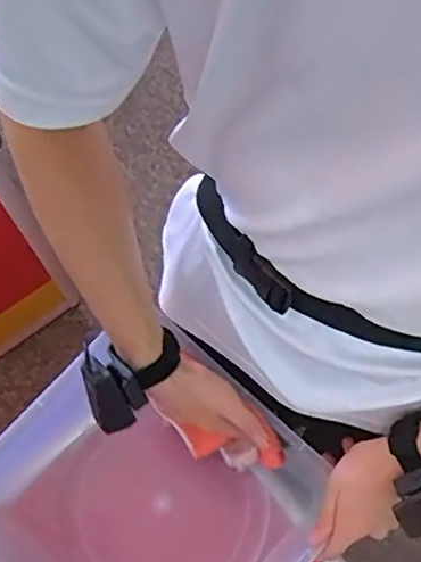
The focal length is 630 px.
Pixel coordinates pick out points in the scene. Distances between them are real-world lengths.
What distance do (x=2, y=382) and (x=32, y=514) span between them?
0.859m

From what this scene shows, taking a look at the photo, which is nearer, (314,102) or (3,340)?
(314,102)

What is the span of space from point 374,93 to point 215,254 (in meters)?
0.245

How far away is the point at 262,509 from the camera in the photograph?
27.94 inches

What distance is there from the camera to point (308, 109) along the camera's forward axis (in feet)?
0.988

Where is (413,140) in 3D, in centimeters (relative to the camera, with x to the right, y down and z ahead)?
(9.1, -6.2, 28.1)

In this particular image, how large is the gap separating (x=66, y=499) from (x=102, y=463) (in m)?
0.056

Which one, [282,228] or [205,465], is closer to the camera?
[282,228]

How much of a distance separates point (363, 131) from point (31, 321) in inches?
51.38

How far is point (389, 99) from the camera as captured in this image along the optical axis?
0.884ft

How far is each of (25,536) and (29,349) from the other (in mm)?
881

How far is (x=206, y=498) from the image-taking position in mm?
722

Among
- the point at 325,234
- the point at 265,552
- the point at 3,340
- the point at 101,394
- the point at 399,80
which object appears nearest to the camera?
the point at 399,80

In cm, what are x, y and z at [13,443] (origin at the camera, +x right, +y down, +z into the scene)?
(-19.6, 16.1, 63.1)

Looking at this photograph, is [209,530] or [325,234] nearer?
[325,234]

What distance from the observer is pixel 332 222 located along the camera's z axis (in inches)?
14.18

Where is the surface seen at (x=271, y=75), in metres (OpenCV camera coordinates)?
(0.028, -0.095, 0.295)

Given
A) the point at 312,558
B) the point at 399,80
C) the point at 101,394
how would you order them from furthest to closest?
the point at 312,558, the point at 101,394, the point at 399,80

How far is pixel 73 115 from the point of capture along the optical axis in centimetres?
35.0

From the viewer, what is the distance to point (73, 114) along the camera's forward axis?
348 mm

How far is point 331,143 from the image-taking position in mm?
311

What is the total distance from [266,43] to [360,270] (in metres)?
0.156

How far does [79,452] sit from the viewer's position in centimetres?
73.6
